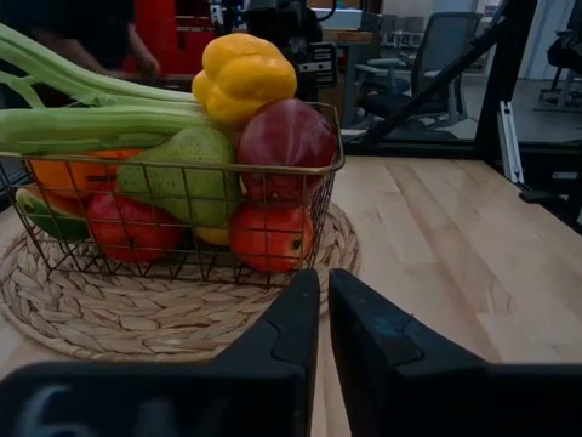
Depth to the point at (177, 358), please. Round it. about 28 cm
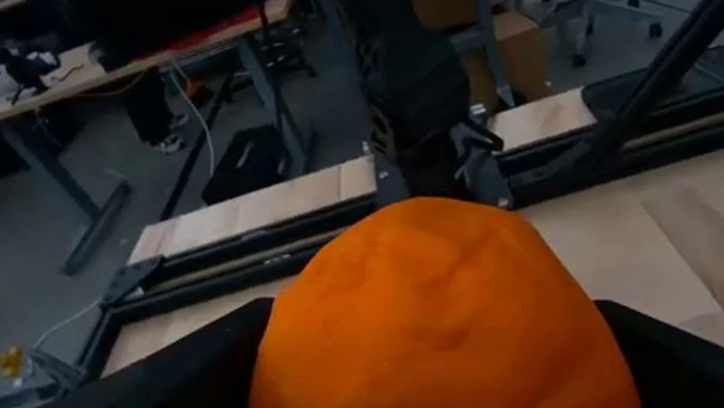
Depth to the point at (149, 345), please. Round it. about 50 cm
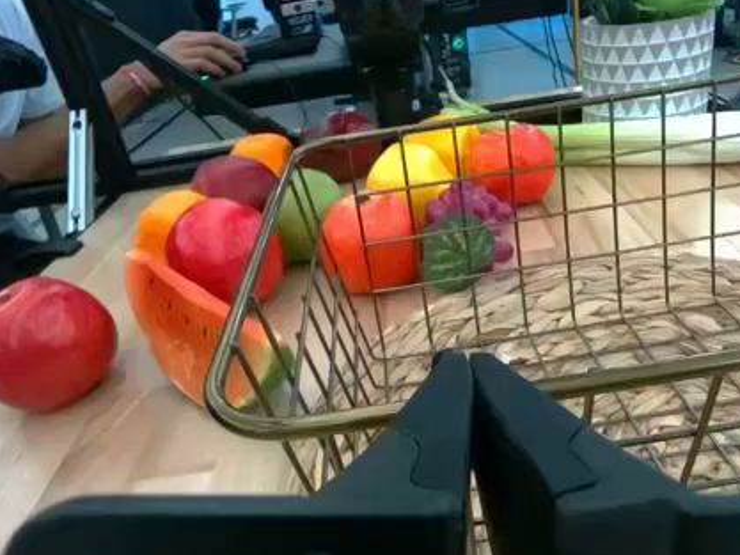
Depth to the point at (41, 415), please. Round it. about 37 cm
